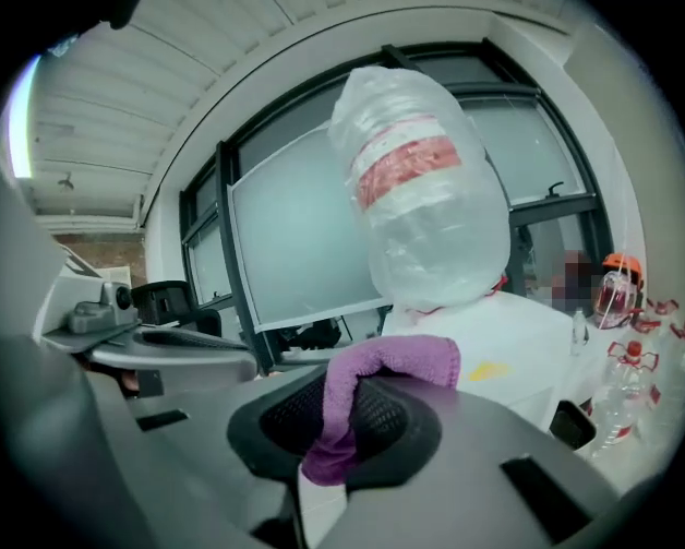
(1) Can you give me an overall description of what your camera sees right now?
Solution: I see an indoor space through a round, wide-angle view, with dark-framed windows and a pale ceiling behind. A large clear plastic water jug stands upside down on a white base, and a purple cloth is draped over a grey surface with a black-rimmed opening in front of it. More clear plastic containers are gathered at the right.
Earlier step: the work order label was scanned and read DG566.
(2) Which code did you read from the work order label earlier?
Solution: The work order label read DG566.
(3) How far from the camera would you say the purple cloth @ (398, 357) is?
Solution: about 0.074 m
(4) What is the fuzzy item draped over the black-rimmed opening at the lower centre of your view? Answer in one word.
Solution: Cloth
(5) Find the real distance, not the image one, between pixel (215, 269) and pixel (463, 270).
Solution: about 1.697 m
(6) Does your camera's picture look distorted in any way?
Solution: Yes, the view is strongly curved like a fisheye lens, with dark corners.
